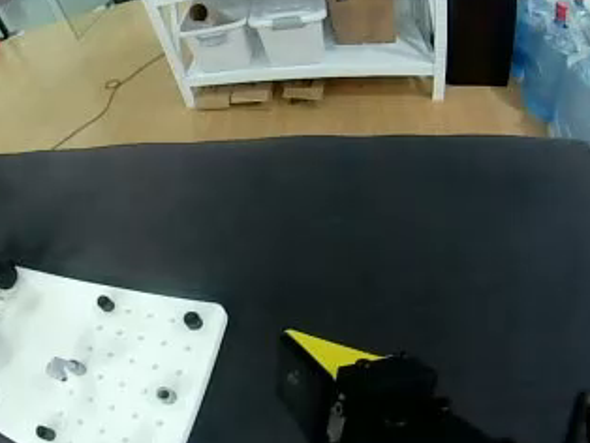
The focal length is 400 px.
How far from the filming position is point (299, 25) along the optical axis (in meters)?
1.431

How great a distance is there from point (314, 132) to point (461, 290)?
134.2cm

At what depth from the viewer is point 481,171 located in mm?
357

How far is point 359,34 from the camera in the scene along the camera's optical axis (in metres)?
1.588

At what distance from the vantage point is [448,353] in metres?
0.260

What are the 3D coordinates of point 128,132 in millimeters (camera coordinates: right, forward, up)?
(-783, 1751, 434)

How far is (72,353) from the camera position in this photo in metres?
0.273

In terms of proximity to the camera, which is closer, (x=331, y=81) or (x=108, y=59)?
(x=331, y=81)

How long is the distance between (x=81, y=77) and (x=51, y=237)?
7.714 feet

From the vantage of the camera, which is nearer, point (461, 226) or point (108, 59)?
point (461, 226)

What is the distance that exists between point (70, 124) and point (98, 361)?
2.037 m

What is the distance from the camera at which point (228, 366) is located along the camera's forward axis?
27.0 cm

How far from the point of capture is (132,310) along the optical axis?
0.296 metres

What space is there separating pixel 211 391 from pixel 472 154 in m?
0.319

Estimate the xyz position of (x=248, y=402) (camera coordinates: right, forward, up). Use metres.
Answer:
(-0.024, 0.253, -0.124)

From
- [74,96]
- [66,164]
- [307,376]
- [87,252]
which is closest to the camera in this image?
[307,376]

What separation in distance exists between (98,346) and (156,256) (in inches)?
3.80

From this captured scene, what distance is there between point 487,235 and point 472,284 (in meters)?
0.050

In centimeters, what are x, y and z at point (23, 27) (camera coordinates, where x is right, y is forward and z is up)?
(-281.7, 322.8, 220.2)

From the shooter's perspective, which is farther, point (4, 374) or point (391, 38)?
point (391, 38)

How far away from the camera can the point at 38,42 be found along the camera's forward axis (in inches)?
112.77

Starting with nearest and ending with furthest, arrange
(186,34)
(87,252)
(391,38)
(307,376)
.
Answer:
(307,376) < (87,252) < (186,34) < (391,38)

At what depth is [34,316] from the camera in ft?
0.966
